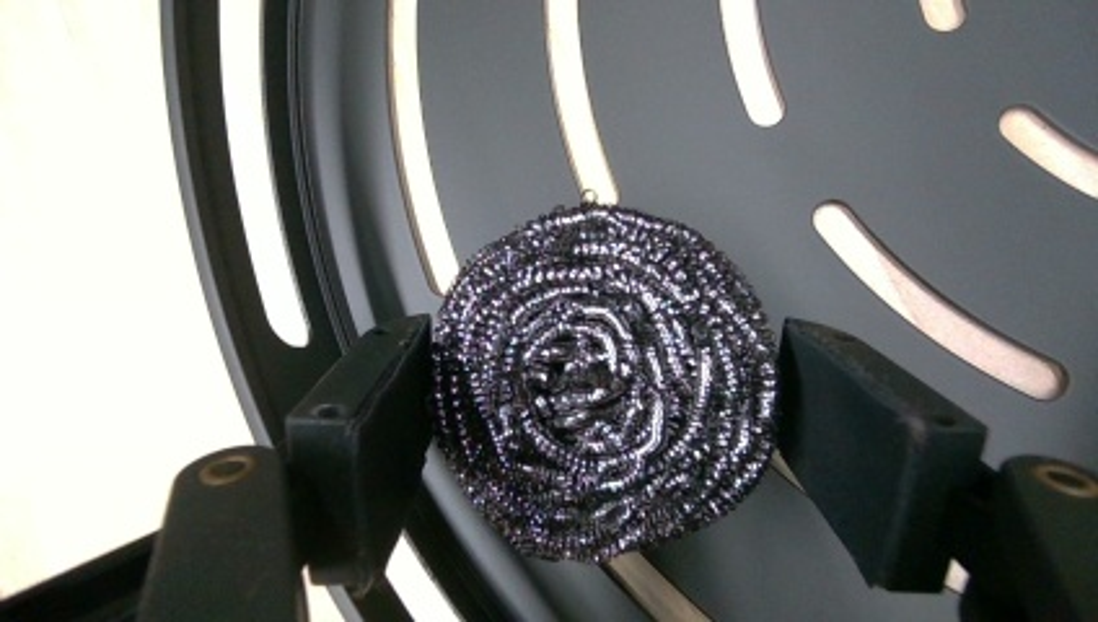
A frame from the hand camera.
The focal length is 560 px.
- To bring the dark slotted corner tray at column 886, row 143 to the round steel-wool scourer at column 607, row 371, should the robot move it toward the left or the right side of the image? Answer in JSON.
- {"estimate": "left"}
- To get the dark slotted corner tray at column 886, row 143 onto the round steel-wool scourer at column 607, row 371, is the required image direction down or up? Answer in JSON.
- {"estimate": "down"}
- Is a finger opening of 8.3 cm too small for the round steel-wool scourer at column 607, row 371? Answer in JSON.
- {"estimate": false}
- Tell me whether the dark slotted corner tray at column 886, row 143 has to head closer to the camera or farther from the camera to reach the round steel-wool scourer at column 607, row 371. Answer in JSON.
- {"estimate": "closer"}
